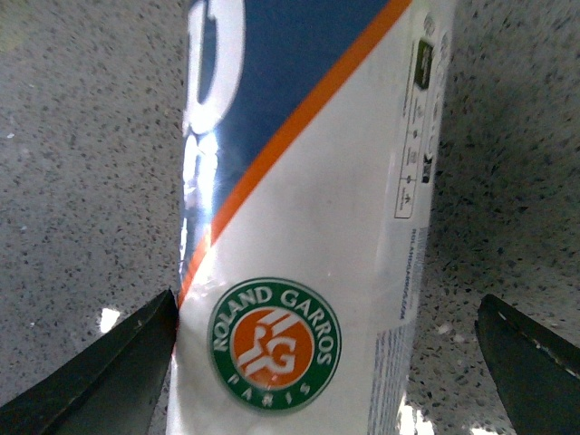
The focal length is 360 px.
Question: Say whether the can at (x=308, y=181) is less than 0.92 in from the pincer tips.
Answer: no

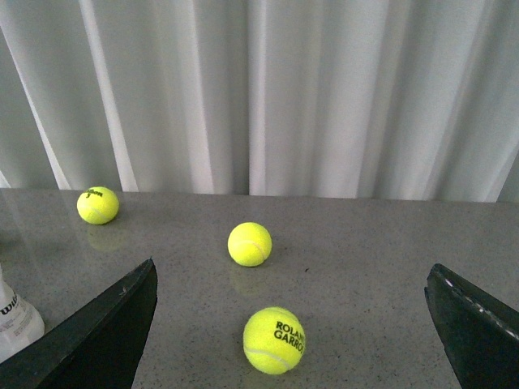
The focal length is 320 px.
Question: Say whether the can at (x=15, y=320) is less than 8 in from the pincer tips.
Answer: no

